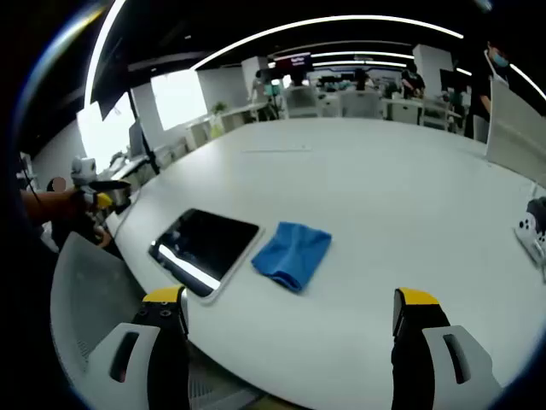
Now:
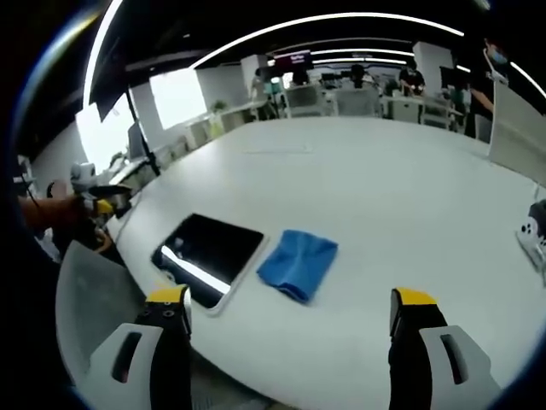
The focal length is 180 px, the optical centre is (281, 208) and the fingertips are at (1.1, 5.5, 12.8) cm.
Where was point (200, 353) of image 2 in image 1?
[195, 344]
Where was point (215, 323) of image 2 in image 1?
[209, 312]
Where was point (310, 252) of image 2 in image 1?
[304, 243]
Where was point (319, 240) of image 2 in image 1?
[314, 232]
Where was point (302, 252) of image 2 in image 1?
[296, 243]
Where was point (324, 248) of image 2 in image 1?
[319, 239]
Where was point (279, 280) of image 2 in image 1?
[272, 269]
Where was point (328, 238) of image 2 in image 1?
[323, 230]
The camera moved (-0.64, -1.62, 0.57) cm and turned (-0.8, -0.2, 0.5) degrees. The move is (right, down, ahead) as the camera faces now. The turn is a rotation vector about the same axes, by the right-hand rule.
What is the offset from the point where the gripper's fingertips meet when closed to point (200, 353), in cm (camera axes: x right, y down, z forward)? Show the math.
In image 1: (195, 344)
Lens distortion: too large to triangulate
Depth by eye ≈ 15.4 cm
Right of the camera ≈ -10.1 cm
Down from the camera ≈ 18.1 cm
Offset = (right, down, depth) - fingertips = (-10.1, 18.1, 15.4) - (1.1, 5.5, 12.8) = (-11.2, 12.6, 2.6) cm
Would closing now pinch that exact spot? no
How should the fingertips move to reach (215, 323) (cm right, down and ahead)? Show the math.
In image 1: (209, 312)
Lens distortion: too large to triangulate
Depth by eye ≈ 18.9 cm
Right of the camera ≈ -8.6 cm
Down from the camera ≈ 14.9 cm
Offset = (right, down, depth) - fingertips = (-8.6, 14.9, 18.9) - (1.1, 5.5, 12.8) = (-9.7, 9.4, 6.1) cm
Would closing now pinch that exact spot? no
